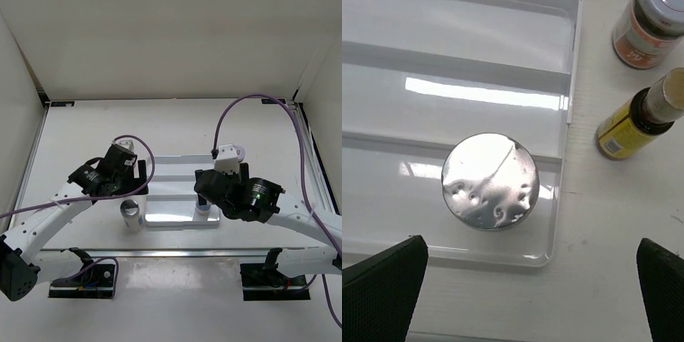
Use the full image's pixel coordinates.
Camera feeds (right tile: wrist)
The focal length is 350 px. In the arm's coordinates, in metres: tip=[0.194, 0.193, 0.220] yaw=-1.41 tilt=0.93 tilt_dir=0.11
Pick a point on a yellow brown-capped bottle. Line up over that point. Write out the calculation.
Yellow brown-capped bottle: at (647, 116)
Where the gripper would land: (525, 232)
Error right in the image ≈ 0.085 m
Error up in the image ≈ 0.087 m
Image right, in the arm's axes = (cos(yaw), sin(yaw)) = (cos(-1.41), sin(-1.41)) = (0.160, -0.987)
Image up, in the arm's axes = (-sin(yaw), cos(yaw)) = (0.987, 0.160)
Move = error right × image right + error up × image up = 0.085 × (0.160, -0.987) + 0.087 × (0.987, 0.160) = (0.099, -0.070) m
Target = tip + move = (0.194, 0.193) + (0.099, -0.070) = (0.293, 0.123) m
Length of the move = √(0.099² + (-0.070)²) = 0.121 m
Lined up before the move (within 0.02 m)? 0.121 ≥ 0.02, so no
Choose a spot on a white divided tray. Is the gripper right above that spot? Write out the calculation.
White divided tray: at (430, 71)
Where the gripper would land: (525, 232)
Error right in the image ≈ -0.097 m
Error up in the image ≈ 0.158 m
Image right, in the arm's axes = (cos(yaw), sin(yaw)) = (cos(-1.41), sin(-1.41)) = (0.160, -0.987)
Image up, in the arm's axes = (-sin(yaw), cos(yaw)) = (0.987, 0.160)
Move = error right × image right + error up × image up = -0.097 × (0.160, -0.987) + 0.158 × (0.987, 0.160) = (0.140, 0.121) m
Target = tip + move = (0.194, 0.193) + (0.140, 0.121) = (0.334, 0.314) m
Length of the move = √(0.140² + 0.121²) = 0.185 m
Lined up (within 0.02 m)? 0.185 ≥ 0.02, so no
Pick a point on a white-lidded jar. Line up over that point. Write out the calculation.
White-lidded jar: at (663, 16)
Where the gripper would land: (525, 232)
Error right in the image ≈ 0.108 m
Error up in the image ≈ 0.176 m
Image right, in the arm's axes = (cos(yaw), sin(yaw)) = (cos(-1.41), sin(-1.41)) = (0.160, -0.987)
Image up, in the arm's axes = (-sin(yaw), cos(yaw)) = (0.987, 0.160)
Move = error right × image right + error up × image up = 0.108 × (0.160, -0.987) + 0.176 × (0.987, 0.160) = (0.191, -0.078) m
Target = tip + move = (0.194, 0.193) + (0.191, -0.078) = (0.385, 0.115) m
Length of the move = √(0.191² + (-0.078)²) = 0.206 m
Lined up before the move (within 0.02 m)? 0.206 ≥ 0.02, so no
